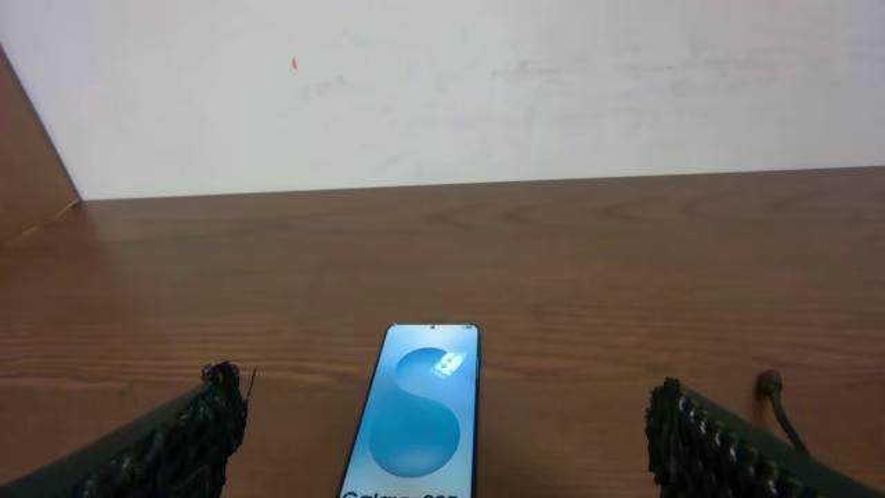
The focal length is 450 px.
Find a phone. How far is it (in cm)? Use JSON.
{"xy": [412, 450], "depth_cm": 26.2}
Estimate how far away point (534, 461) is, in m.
0.26
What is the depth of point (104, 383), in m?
0.33
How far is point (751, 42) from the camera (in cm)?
52.3
